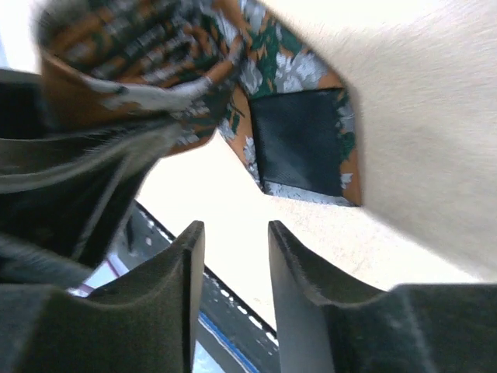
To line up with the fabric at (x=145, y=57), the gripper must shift left.
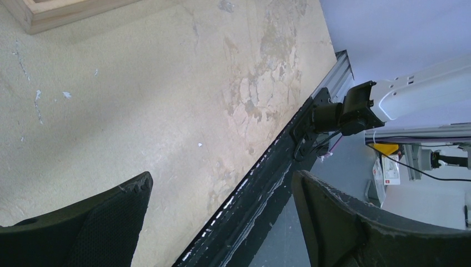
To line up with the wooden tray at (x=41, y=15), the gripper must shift left.
